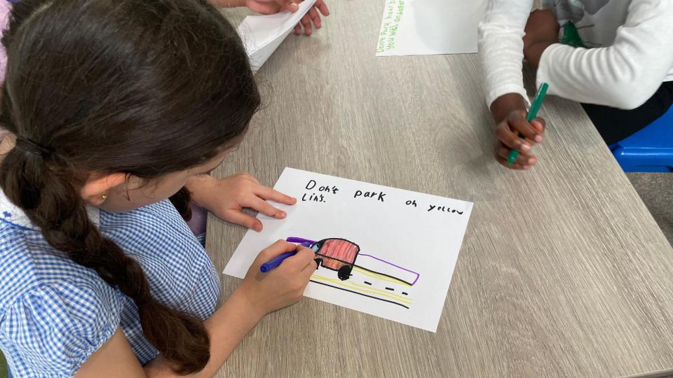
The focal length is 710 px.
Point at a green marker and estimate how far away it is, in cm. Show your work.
Location: (530, 117)
Edges: (509, 164), (546, 83)
Size in pixels = √((546 − 509)² + (164 − 83)²) = 89 px
Actual size ≈ 12.8 cm
Distance = focal length × actual size / size in pixels = 710 × 12.8 / 89 = 102.1 cm
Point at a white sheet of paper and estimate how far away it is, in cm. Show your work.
Location: (382, 239)
Edges: (260, 214), (453, 267)
Size in pixels = √((453 − 260)² + (267 − 214)²) = 200 px
Actual size ≈ 27.7 cm
Distance = focal length × actual size / size in pixels = 710 × 27.7 / 200 = 98.3 cm
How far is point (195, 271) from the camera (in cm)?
96.1
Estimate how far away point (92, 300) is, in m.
0.80
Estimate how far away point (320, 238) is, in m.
0.99
